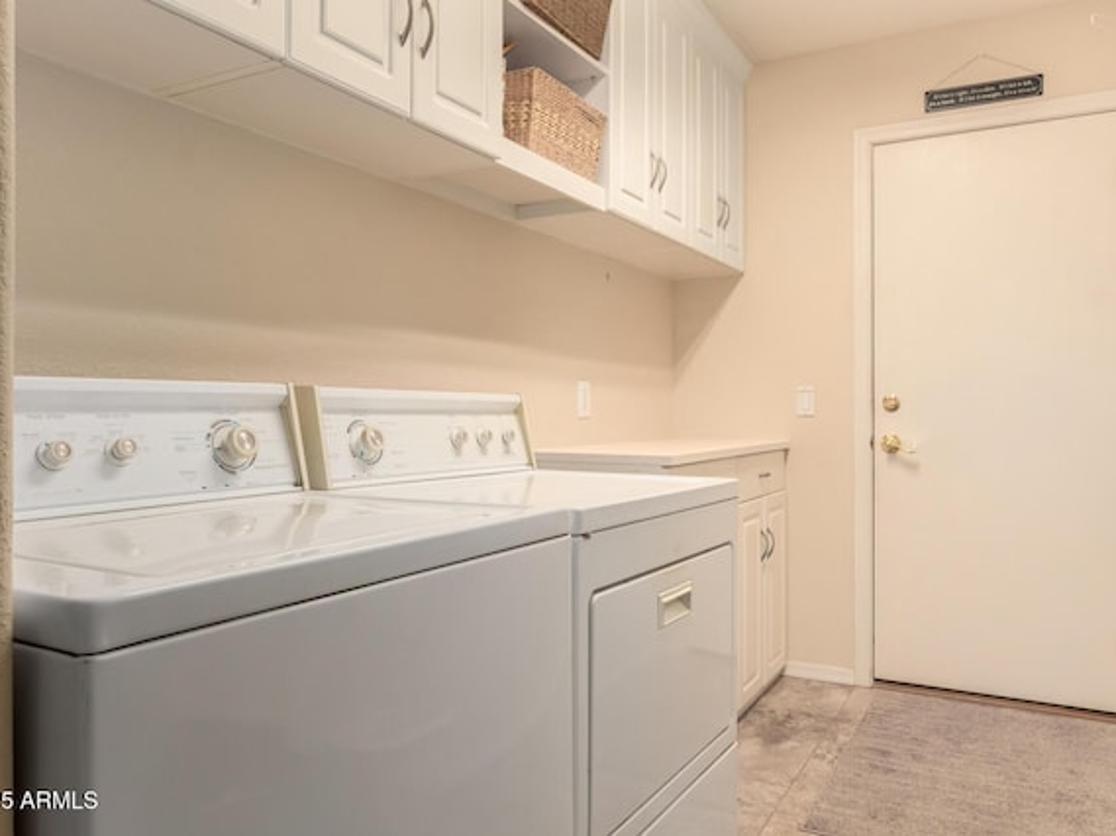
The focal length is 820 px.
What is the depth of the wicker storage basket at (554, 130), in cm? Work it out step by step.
Endpoints: (508, 70), (596, 181)
Real span ≈ 33.6 cm
Apparent span = sqrt((596 - 508)^2 + (181 - 70)^2) = 142 px
Depth = focal length * real span / apparent span = 820 * 33.6 / 142 = 194.0 cm
